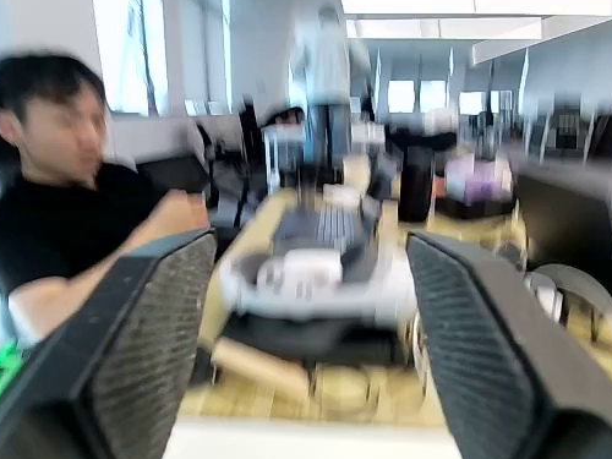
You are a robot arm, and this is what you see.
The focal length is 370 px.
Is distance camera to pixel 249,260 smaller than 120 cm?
Yes
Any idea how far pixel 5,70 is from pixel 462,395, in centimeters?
90.6 cm
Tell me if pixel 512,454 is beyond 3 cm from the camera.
Yes
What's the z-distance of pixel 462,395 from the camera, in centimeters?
7.1 cm
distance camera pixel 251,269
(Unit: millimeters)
602 mm
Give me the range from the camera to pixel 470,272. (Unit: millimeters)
71 mm
